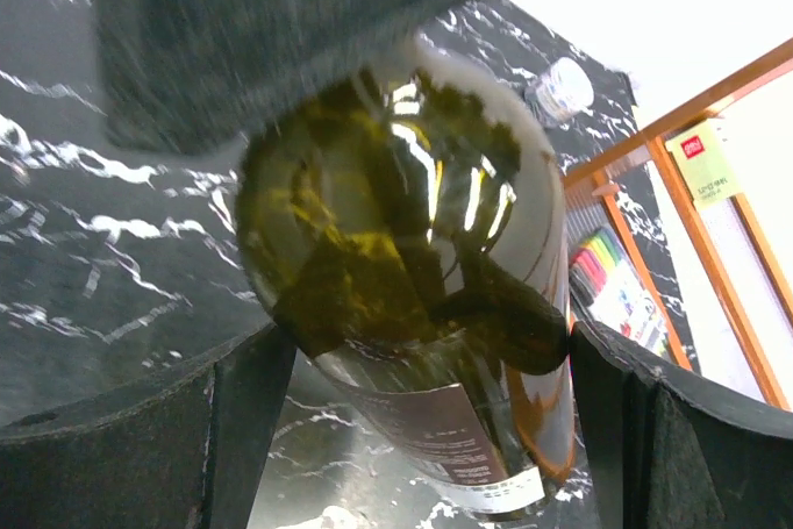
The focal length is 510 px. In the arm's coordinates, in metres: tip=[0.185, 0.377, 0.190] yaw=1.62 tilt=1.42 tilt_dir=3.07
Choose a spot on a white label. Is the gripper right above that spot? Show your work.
White label: pixel (499, 498)
Going straight down, the gripper lands at: (431, 331)
Offset right in the picture ≈ 0.046 m
Offset up in the picture ≈ -0.042 m
Picture right, in the arm's axes = (cos(yaw), sin(yaw)) = (cos(1.62), sin(1.62)) = (-0.049, 0.999)
Picture up, in the arm's axes = (-sin(yaw), cos(yaw)) = (-0.999, -0.049)
Move = offset right × picture right + offset up × picture up = 0.046 × (-0.049, 0.999) + (-0.042) × (-0.999, -0.049) = (0.040, 0.048) m
New position = tip + move = (0.185, 0.377) + (0.040, 0.048) = (0.225, 0.425) m
Distance to move = √(0.040² + 0.048²) = 0.062 m
Lined up (within 0.02 m)? 0.062 ≥ 0.02, so no
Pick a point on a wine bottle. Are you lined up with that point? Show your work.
Wine bottle: pixel (400, 202)
Going straight down, the gripper lands at: (431, 331)
Offset right in the picture ≈ -0.045 m
Offset up in the picture ≈ -0.004 m
Picture right, in the arm's axes = (cos(yaw), sin(yaw)) = (cos(1.62), sin(1.62)) = (-0.049, 0.999)
Picture up, in the arm's axes = (-sin(yaw), cos(yaw)) = (-0.999, -0.049)
Move = offset right × picture right + offset up × picture up = -0.045 × (-0.049, 0.999) + (-0.004) × (-0.999, -0.049) = (0.006, -0.045) m
New position = tip + move = (0.185, 0.377) + (0.006, -0.045) = (0.191, 0.332) m
Distance to move = √(0.006² + (-0.045)²) = 0.045 m
Lined up (within 0.02 m)? 0.045 ≥ 0.02, so no
